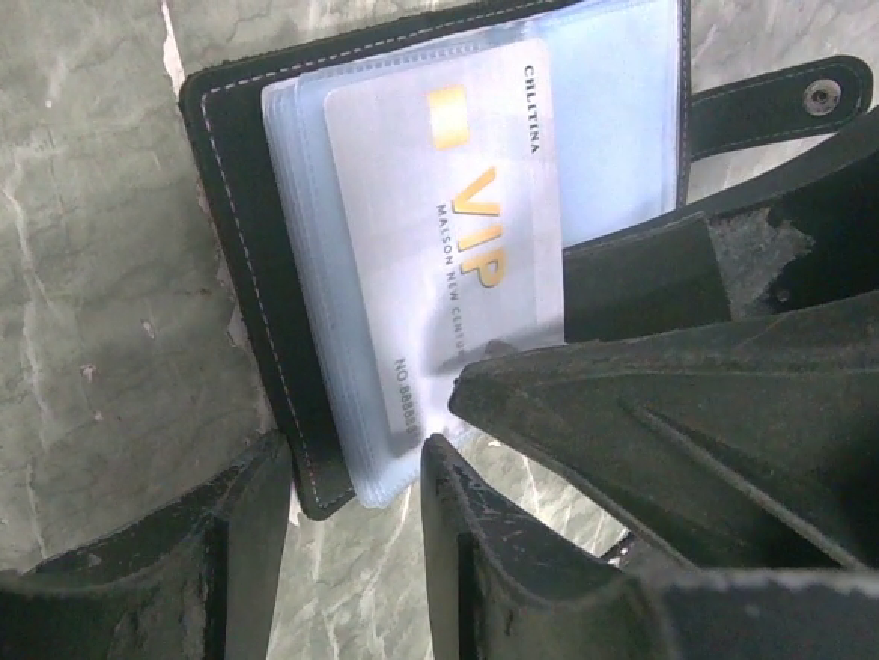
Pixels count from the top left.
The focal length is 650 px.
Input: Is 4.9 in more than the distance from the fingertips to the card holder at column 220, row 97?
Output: Yes
